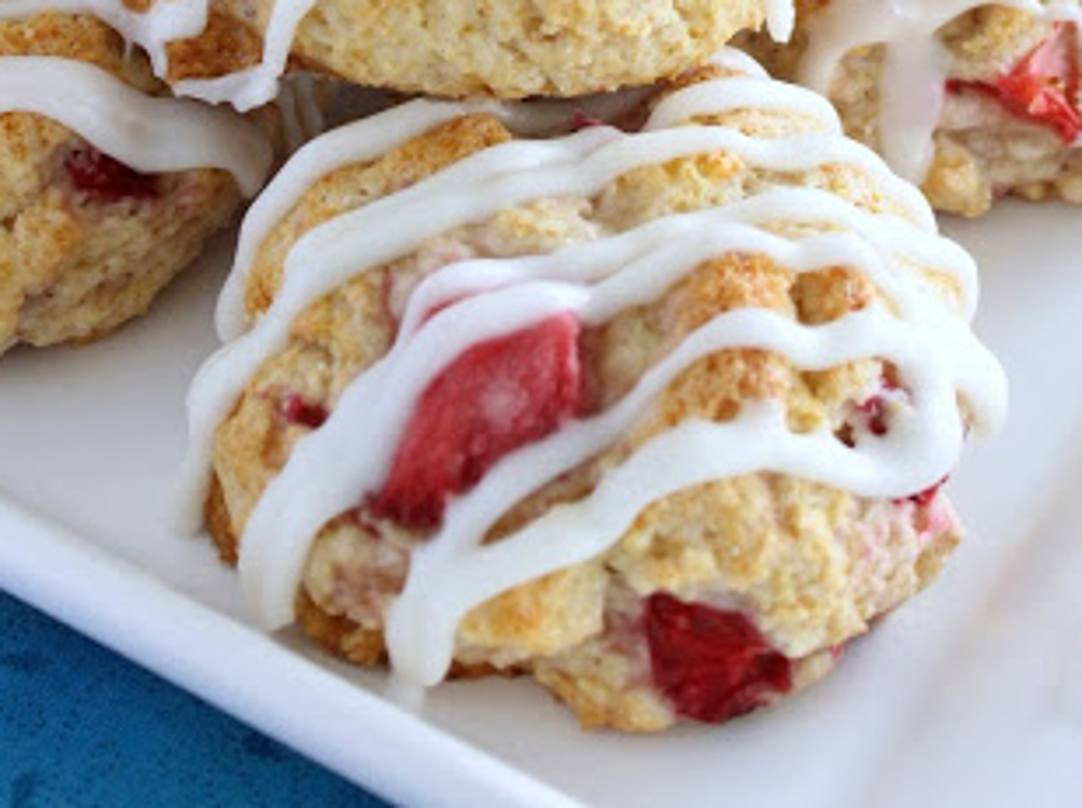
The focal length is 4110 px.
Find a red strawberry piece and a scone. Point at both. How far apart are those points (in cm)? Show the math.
Red strawberry piece: at (481, 417), depth: about 35.5 cm
Scone: at (590, 397), depth: about 35.8 cm
Offset across the image: about 1.0 cm
Depth offset = 35.8 - 35.5 = 0.3 cm
Distance = sqrt(offset across the image^2 + depth offset^2) = sqrt(1.0^2 + 0.3^2) = 1.0 cm
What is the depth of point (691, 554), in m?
0.349
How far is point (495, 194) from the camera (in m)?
0.368
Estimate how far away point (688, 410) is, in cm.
35.2
